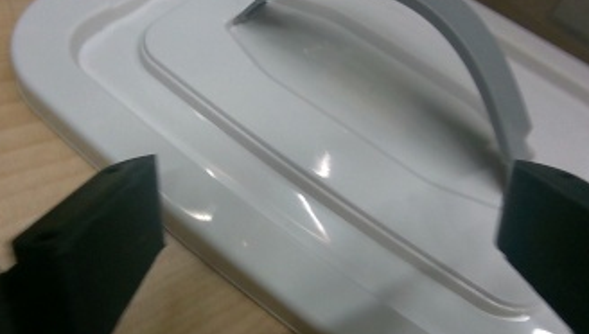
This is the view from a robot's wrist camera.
Depth estimate for the spot at pixel (437, 277), please.
13.2 cm
Who's closer to the camera, the spot at pixel (257, 259) or the spot at pixel (575, 85)?
the spot at pixel (257, 259)
Give me the range from the camera to the spot at pixel (318, 38).
17.8 cm
From the camera, how far is the spot at pixel (259, 329)?
11.6 cm
How far is the spot at pixel (212, 302) from where the picture was taken?
11.7 cm
